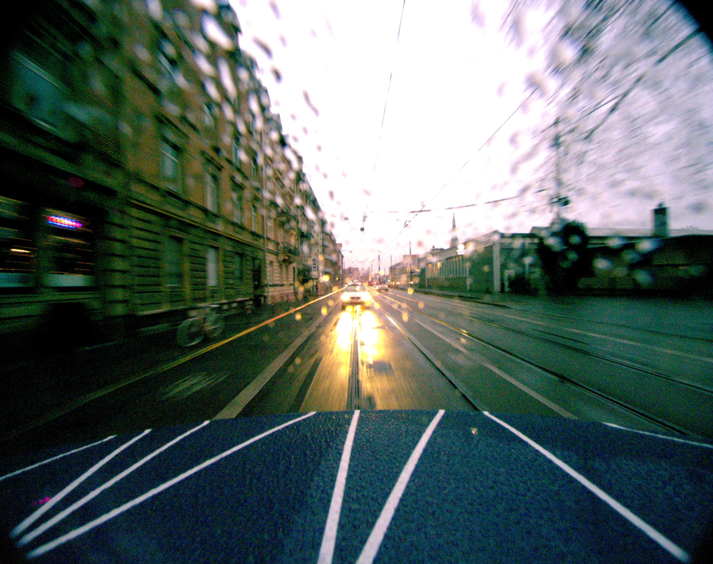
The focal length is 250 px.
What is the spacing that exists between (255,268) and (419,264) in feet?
134

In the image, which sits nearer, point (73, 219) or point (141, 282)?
point (73, 219)

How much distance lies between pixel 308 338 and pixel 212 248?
7594 millimetres

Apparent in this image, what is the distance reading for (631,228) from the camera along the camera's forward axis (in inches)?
1241

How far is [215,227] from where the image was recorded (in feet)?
39.7

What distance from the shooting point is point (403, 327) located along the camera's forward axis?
29.0 feet

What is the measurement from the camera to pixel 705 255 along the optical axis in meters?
14.8

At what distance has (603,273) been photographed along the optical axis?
18.5 m

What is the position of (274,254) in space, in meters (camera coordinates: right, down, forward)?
(-6.86, -2.48, 20.49)

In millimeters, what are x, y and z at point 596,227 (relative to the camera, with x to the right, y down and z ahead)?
(29763, -7174, 31195)

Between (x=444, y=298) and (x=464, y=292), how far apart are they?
21.2 feet

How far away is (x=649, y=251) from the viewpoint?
52.6 ft

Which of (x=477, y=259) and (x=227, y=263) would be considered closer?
(x=227, y=263)

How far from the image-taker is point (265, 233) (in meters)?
18.8

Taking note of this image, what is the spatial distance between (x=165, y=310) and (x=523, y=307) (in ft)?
51.6

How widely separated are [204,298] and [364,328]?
7358 mm

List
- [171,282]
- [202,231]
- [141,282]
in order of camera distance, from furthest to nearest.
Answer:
[202,231]
[171,282]
[141,282]

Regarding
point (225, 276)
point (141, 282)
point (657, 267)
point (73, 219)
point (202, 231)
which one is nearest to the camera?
point (73, 219)

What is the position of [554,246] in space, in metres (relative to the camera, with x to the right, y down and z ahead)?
(13.89, -2.69, 17.72)

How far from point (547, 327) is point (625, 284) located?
15.5m

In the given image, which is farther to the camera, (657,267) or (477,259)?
(477,259)

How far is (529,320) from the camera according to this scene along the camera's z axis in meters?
9.41

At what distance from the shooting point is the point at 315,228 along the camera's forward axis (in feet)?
132
